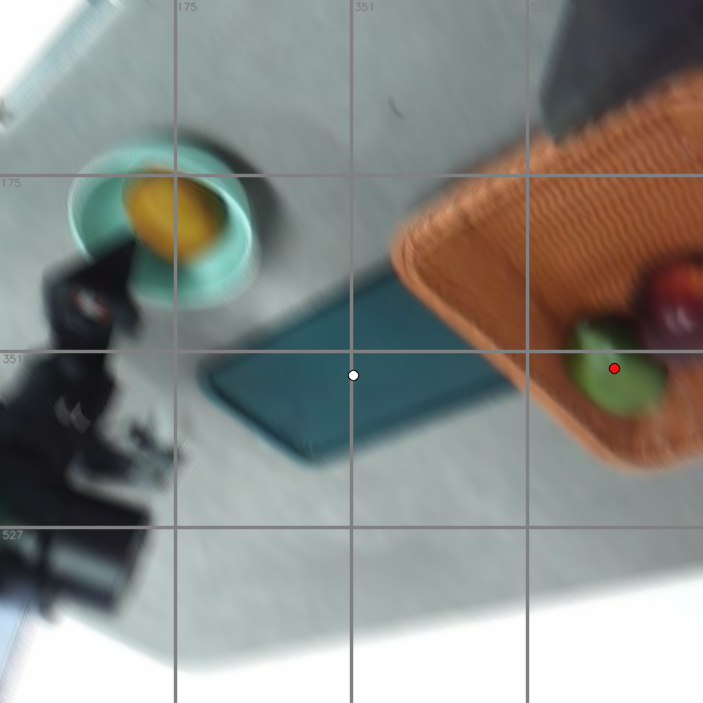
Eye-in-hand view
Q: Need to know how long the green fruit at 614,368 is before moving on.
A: 7.4 cm
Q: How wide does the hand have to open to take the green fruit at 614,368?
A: 4.9 cm
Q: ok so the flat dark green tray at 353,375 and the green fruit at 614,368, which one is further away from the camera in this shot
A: the flat dark green tray
